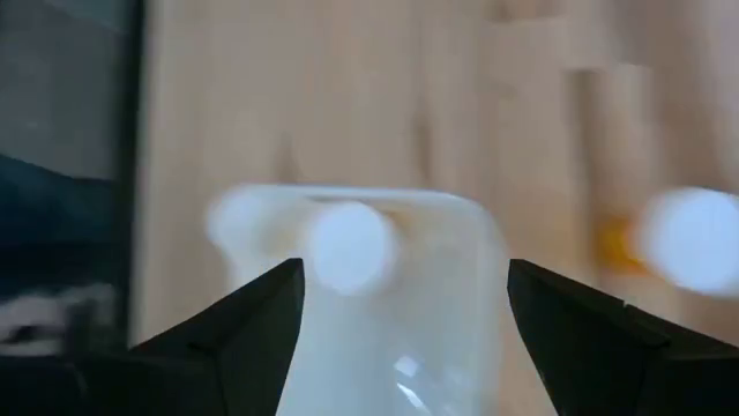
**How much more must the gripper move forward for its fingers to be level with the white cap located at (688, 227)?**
About 5.4 centimeters.

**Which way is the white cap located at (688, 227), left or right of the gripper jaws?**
Right.

